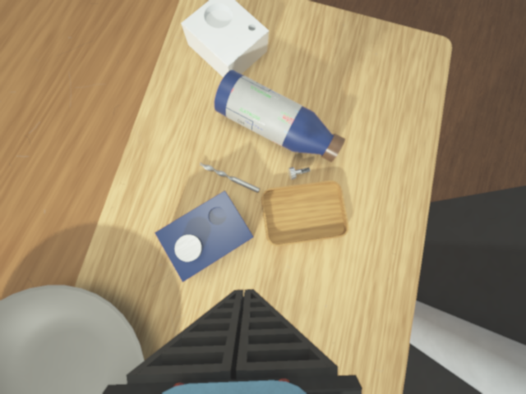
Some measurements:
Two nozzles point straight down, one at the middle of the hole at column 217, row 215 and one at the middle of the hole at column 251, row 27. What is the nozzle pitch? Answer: Roughly 224 mm.
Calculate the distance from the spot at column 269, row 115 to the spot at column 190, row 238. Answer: Roughly 148 mm.
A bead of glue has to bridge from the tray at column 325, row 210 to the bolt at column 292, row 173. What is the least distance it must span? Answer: Roughly 8 mm.
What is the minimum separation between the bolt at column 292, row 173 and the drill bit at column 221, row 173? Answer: Roughly 38 mm.
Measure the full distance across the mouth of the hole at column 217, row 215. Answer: Roughly 18 mm.
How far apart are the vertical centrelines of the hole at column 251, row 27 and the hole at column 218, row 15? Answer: Roughly 42 mm.
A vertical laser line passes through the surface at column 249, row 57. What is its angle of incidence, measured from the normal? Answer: Roughly 90 degrees.
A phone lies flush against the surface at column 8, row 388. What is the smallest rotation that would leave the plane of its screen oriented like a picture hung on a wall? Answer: Roughly 64 degrees.
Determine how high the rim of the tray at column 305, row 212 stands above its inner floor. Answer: Roughly 10 mm.
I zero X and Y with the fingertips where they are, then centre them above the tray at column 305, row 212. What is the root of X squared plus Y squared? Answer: Roughly 91 mm.
